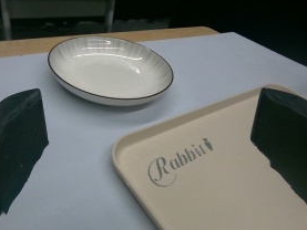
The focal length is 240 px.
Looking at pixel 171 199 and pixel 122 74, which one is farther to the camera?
pixel 122 74

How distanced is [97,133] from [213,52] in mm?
409

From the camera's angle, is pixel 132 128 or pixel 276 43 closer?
pixel 132 128

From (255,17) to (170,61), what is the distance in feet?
2.247

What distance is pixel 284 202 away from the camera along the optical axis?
261 millimetres

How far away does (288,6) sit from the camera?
2.837 ft

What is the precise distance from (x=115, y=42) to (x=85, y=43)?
0.052 meters

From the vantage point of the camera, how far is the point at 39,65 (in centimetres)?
35.2

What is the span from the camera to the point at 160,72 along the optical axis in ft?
1.267

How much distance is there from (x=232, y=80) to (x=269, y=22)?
0.598 meters

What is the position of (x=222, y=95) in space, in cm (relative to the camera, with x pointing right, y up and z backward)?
(11.5, 3.3, -41.7)

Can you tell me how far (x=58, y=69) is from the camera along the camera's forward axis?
334mm

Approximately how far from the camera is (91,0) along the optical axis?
1.706 metres

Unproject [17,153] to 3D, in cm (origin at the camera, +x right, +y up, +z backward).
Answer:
(-4.2, -1.2, -7.1)

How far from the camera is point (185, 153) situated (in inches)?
11.05

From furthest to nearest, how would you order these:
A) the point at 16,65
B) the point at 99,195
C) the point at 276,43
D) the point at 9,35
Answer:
the point at 9,35 → the point at 276,43 → the point at 16,65 → the point at 99,195

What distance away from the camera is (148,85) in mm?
381
